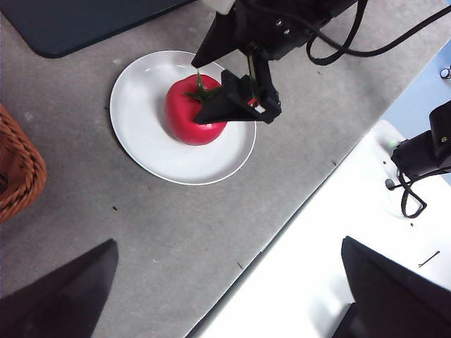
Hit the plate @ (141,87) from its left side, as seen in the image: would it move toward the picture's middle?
yes
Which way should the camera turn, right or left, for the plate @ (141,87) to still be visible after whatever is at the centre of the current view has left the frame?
left
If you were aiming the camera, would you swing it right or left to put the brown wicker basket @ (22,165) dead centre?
left
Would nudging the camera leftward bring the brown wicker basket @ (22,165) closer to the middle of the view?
yes
